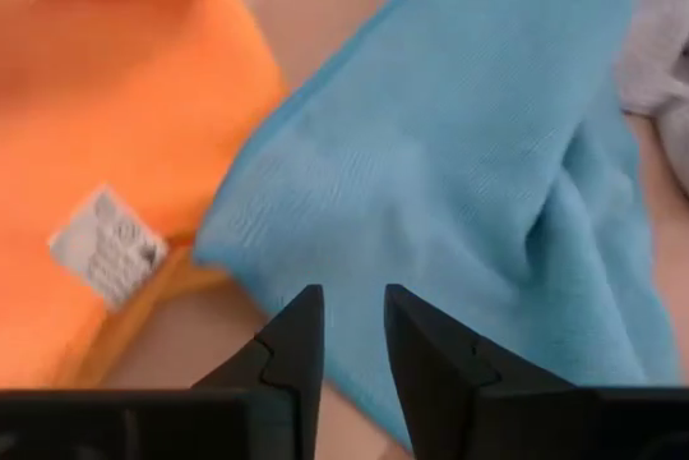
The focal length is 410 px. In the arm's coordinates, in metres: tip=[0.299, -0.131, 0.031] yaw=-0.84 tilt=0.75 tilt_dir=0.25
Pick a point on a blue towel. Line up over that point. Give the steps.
Blue towel: pixel (435, 176)
Spot straight below the gripper: (305, 318)
Error right in the image ≈ 0.053 m
Error up in the image ≈ 0.060 m
Image right, in the arm's axes = (cos(yaw), sin(yaw)) = (cos(-0.84), sin(-0.84)) = (0.667, -0.745)
Image up, in the arm's axes = (-sin(yaw), cos(yaw)) = (0.745, 0.667)
Move = error right × image right + error up × image up = 0.053 × (0.667, -0.745) + 0.060 × (0.745, 0.667) = (0.080, 0.001) m
Target = tip + move = (0.299, -0.131) + (0.080, 0.001) = (0.379, -0.130) m
Distance to move = √(0.080² + 0.001²) = 0.080 m
Lined up already (within 0.02 m)? 0.080 ≥ 0.02, so no
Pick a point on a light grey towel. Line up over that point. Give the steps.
Light grey towel: pixel (670, 64)
Spot straight below the gripper: (305, 318)
Error right in the image ≈ 0.263 m
Error up in the image ≈ 0.181 m
Image right, in the arm's axes = (cos(yaw), sin(yaw)) = (cos(-0.84), sin(-0.84)) = (0.667, -0.745)
Image up, in the arm's axes = (-sin(yaw), cos(yaw)) = (0.745, 0.667)
Move = error right × image right + error up × image up = 0.263 × (0.667, -0.745) + 0.181 × (0.745, 0.667) = (0.310, -0.075) m
Target = tip + move = (0.299, -0.131) + (0.310, -0.075) = (0.609, -0.206) m
Distance to move = √(0.310² + (-0.075)²) = 0.319 m
Lined up already (within 0.02 m)? 0.319 ≥ 0.02, so no
